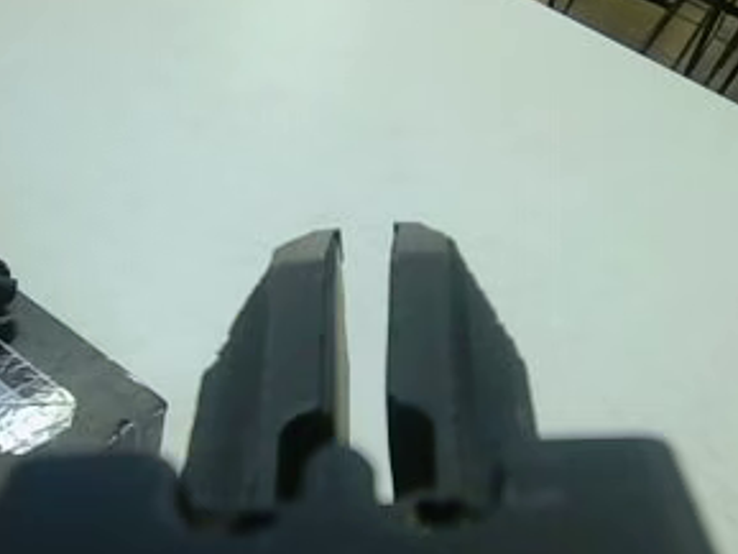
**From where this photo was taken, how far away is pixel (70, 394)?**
207 mm

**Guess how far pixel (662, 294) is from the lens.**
373 mm

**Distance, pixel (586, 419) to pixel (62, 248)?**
205 mm

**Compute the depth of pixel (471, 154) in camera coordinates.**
427 mm

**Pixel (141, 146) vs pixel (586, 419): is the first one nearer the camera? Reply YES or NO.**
NO

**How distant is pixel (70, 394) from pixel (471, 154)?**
279 mm

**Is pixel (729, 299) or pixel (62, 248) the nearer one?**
pixel (62, 248)

